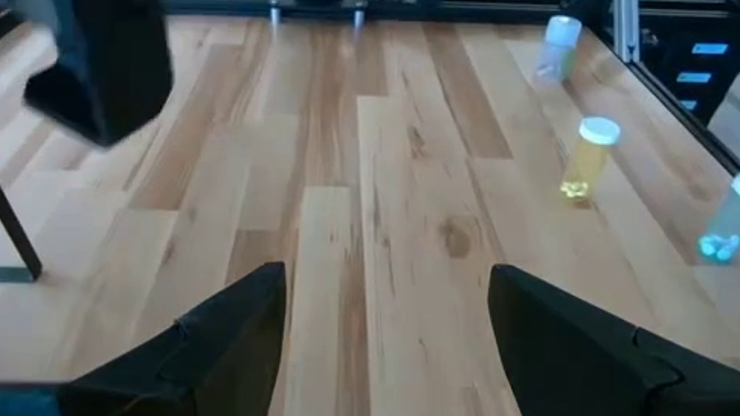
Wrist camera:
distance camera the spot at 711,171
Looks like 0.430 meters.
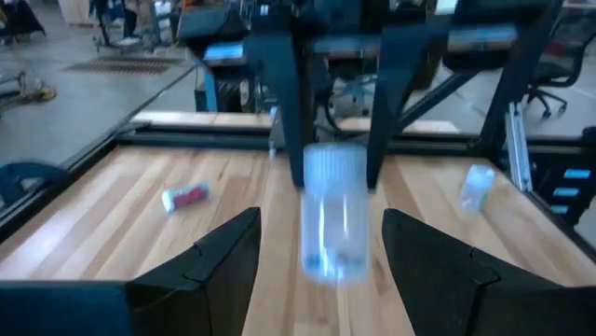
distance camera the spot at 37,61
Looks like 4.011 meters.
